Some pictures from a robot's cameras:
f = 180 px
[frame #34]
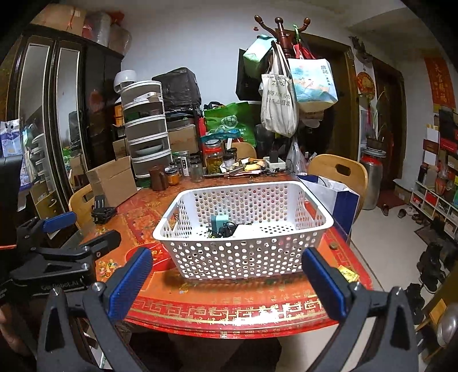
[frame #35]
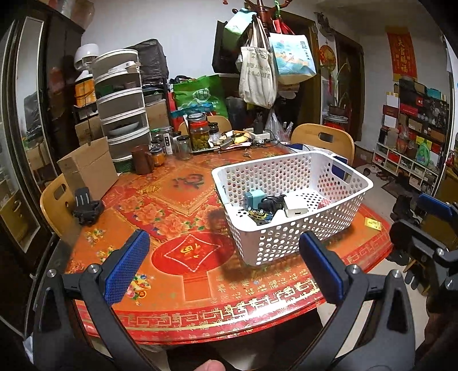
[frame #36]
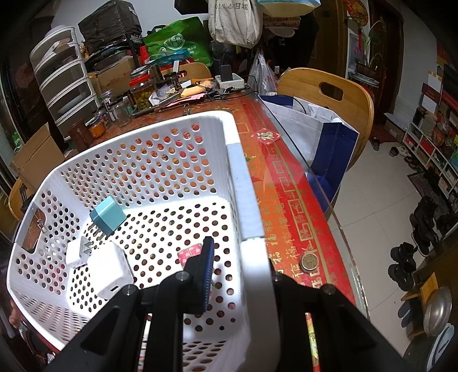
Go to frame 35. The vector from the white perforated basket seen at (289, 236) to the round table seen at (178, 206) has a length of 0.342 m.
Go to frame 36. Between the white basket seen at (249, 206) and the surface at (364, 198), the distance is 1.407 m.
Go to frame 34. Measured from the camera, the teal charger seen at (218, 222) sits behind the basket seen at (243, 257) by 0.170 m.
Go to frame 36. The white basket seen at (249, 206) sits 0.084 m from the camera.
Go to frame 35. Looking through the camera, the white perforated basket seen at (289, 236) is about 0.259 m away.
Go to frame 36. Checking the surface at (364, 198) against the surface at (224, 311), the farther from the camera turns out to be the surface at (364, 198).
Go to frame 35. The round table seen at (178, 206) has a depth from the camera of 0.502 m.
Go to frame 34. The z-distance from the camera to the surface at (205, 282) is 0.334 m.
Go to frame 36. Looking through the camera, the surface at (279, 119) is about 0.464 m away.
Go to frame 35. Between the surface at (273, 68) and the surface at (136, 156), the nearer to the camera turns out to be the surface at (136, 156).
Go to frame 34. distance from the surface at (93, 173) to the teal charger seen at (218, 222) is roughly 0.615 m
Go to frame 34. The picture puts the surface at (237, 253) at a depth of 0.279 m.
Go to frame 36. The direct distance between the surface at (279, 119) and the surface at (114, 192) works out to 0.456 m.
